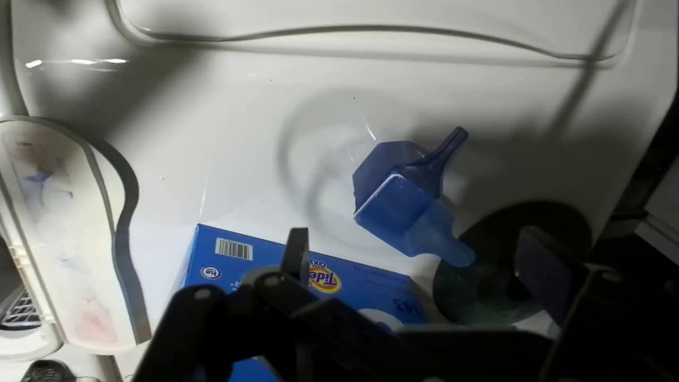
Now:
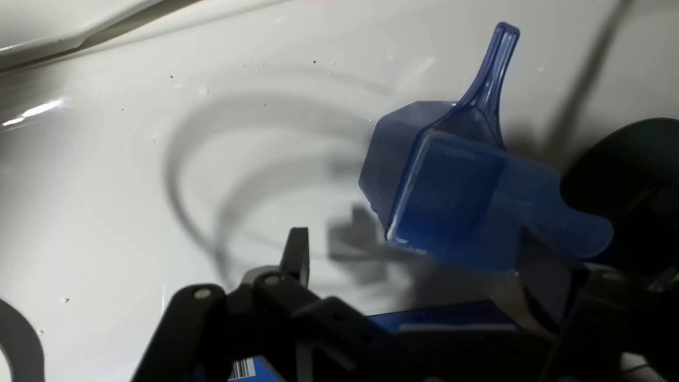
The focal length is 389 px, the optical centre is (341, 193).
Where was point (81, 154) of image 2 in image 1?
[204, 101]
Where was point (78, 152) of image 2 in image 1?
[203, 99]
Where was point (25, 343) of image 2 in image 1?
[129, 191]
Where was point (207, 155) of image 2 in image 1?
[272, 126]
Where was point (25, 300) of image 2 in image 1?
[139, 167]
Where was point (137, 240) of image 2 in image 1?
[213, 158]
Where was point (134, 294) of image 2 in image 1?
[198, 187]
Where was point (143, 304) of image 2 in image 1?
[200, 195]
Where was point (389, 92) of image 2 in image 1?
[392, 129]
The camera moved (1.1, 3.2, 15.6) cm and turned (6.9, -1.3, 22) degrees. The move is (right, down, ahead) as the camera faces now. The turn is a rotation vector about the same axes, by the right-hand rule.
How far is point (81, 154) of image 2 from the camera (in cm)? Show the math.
Same point in image 1: (204, 101)
Lens distortion: small
With the camera's turn undone = (204, 101) rotated by (-6.9, 1.3, -22) degrees = (200, 203)
Shift in x = 200 - 81 = 119 px
Pixels from centre = 200 - 341 = -141 px
Depth = (focal length * move right - pixels from centre * move ahead) / shift = (389 * 1.1 - (-141) * 15.6) / 119 = (427.9 - (-2199.6)) / 119 = 2627.5 / 119 = 22.1 cm
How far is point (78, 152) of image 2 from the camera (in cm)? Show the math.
Same point in image 1: (203, 99)
Lens distortion: small
With the camera's turn undone = (203, 99) rotated by (-6.9, 1.3, -22) degrees = (199, 202)
Shift in x = 199 - 78 = 121 px
Pixels from centre = 199 - 341 = -142 px
Depth = (focal length * move right - pixels from centre * move ahead) / shift = (389 * 1.1 - (-142) * 15.6) / 121 = (427.9 - (-2215.2)) / 121 = 2643.1 / 121 = 21.8 cm
